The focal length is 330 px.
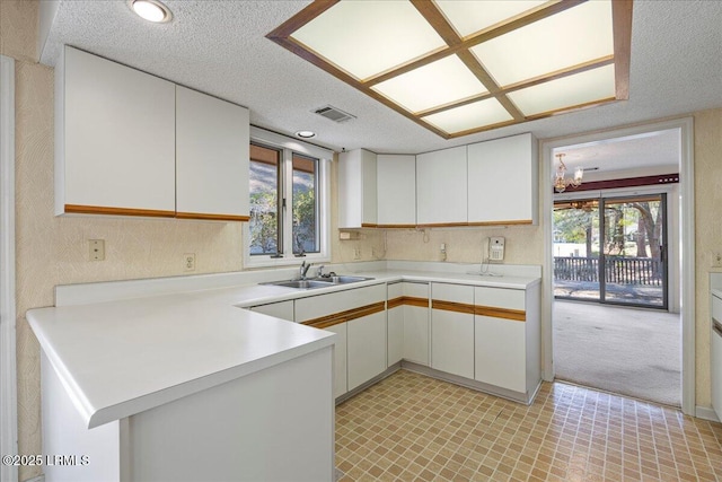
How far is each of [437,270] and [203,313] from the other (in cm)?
262

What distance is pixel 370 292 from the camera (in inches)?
110

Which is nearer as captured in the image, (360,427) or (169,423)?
(169,423)

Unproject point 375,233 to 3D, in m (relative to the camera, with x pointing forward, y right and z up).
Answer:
(3.96, 0.17, 0.10)

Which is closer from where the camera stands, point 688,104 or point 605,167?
point 688,104

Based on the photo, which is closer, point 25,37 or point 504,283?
point 25,37

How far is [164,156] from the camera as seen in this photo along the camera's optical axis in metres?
1.84

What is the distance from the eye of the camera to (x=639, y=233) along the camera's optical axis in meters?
6.00

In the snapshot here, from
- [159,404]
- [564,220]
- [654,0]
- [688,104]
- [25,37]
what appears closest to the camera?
[159,404]

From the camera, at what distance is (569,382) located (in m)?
2.93

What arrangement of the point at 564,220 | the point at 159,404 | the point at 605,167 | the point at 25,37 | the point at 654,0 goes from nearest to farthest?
the point at 159,404 → the point at 654,0 → the point at 25,37 → the point at 605,167 → the point at 564,220

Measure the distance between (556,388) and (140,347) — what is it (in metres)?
3.11

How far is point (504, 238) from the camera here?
3266 mm

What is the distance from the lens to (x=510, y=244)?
3.23 m

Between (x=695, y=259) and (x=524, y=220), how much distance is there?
1.18 metres

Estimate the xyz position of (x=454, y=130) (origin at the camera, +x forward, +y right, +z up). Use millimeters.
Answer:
(2826, 804, 955)

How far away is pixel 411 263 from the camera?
3855mm

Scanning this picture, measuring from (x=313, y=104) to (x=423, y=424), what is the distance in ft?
7.65

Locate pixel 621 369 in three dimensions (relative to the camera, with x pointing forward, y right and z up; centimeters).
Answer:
(319, 253, -125)

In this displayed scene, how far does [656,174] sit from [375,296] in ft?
18.6

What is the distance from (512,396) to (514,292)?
832 mm

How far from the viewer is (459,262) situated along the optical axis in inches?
139

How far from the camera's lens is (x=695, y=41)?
61.3 inches
